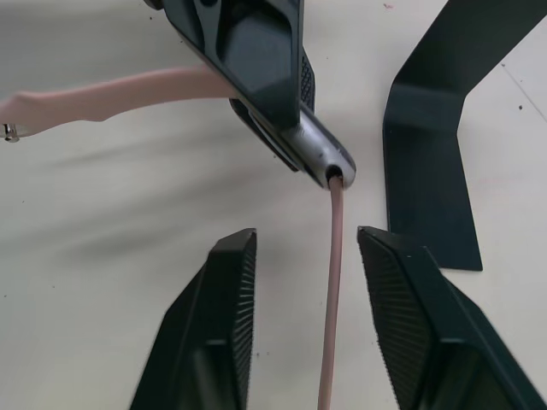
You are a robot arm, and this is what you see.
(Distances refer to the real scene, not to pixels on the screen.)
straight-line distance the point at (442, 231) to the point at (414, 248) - 14.5 cm.
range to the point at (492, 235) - 20.6 cm.
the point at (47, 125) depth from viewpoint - 9.2 cm.
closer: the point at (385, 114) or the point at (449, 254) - The point at (449, 254).
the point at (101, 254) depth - 17.0 cm.
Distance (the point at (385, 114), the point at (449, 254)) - 10.1 cm.
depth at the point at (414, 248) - 7.4 cm.
